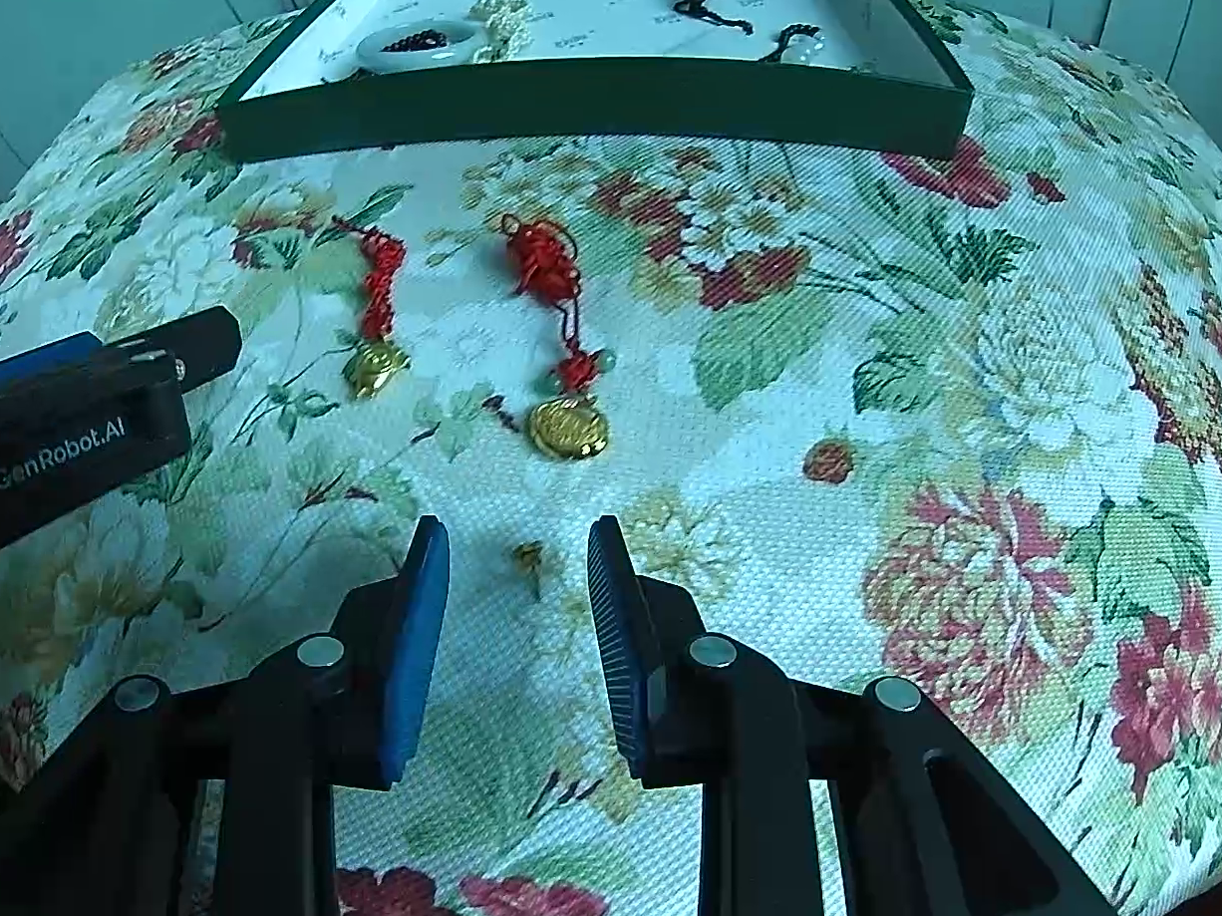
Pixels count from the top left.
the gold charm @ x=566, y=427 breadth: 2.1 cm.
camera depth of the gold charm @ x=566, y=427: 15.5 cm.
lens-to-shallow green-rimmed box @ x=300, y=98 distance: 23.2 cm.
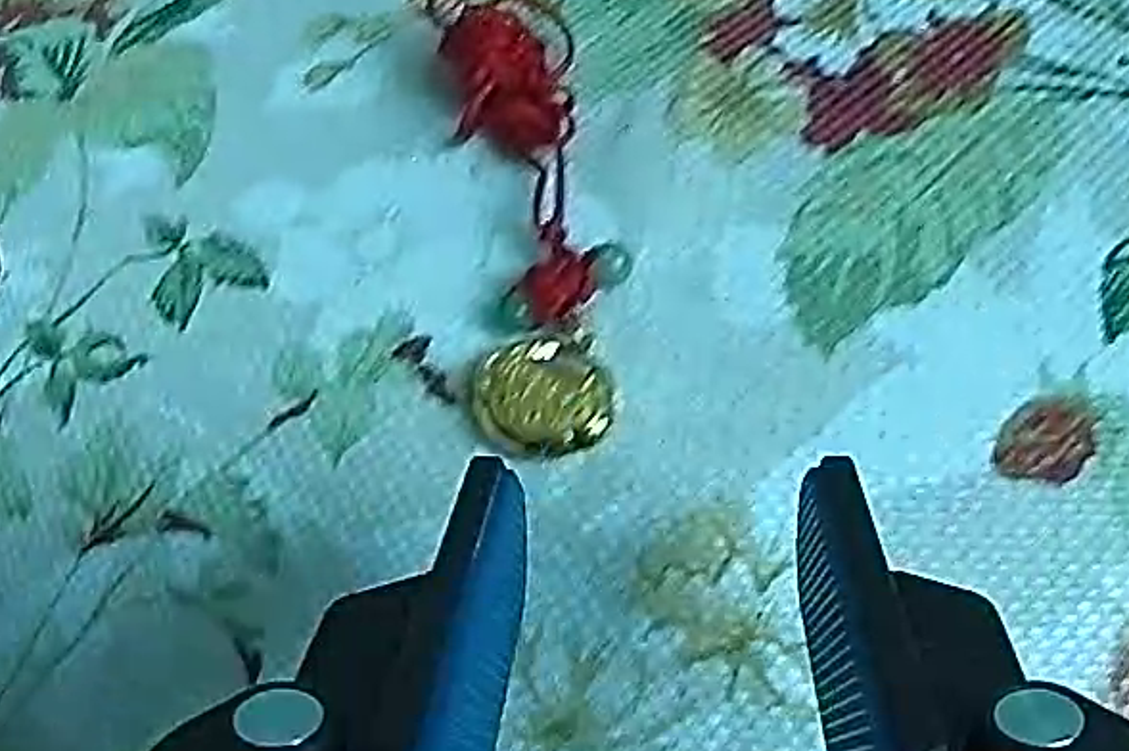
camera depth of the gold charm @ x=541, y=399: 15.8 cm.
